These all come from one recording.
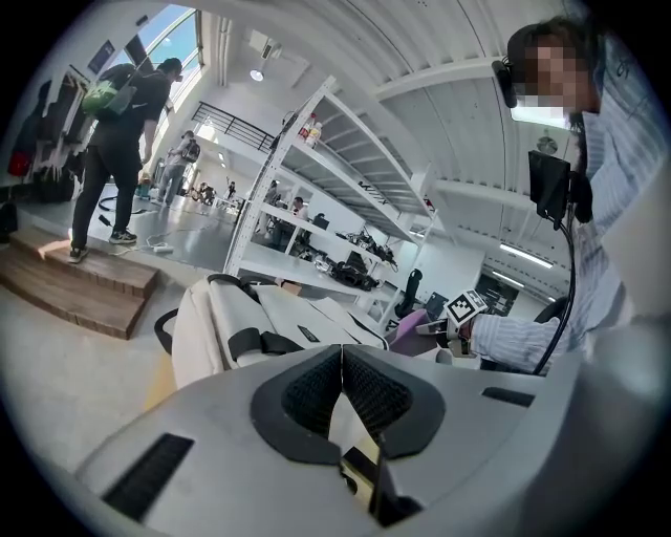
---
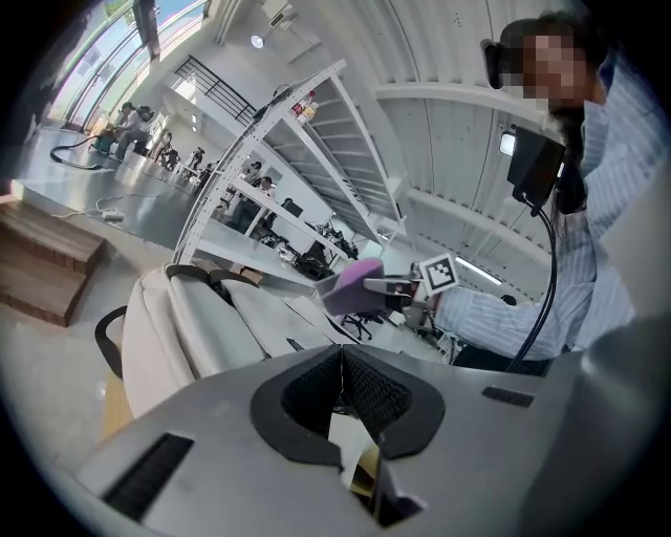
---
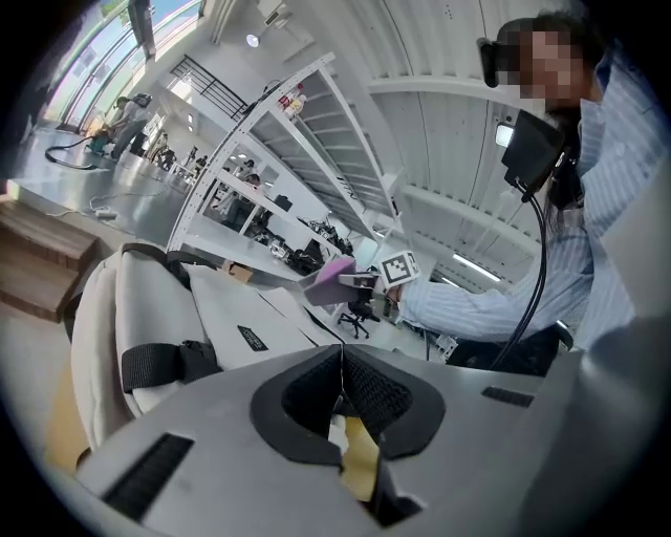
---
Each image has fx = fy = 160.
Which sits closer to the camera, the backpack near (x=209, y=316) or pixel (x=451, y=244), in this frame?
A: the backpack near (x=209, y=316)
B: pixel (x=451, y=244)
A
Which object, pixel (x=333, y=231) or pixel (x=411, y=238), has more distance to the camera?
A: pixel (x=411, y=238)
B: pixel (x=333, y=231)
A
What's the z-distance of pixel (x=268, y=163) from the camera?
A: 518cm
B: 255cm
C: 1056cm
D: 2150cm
A
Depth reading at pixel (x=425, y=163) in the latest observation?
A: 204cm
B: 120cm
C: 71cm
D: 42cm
A
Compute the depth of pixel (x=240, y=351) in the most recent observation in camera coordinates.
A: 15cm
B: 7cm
A
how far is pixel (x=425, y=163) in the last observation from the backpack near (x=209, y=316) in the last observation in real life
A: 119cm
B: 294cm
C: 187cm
B
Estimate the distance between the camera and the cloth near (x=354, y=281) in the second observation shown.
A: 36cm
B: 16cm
A
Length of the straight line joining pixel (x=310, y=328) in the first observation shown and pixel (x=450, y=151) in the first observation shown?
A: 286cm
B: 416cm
A
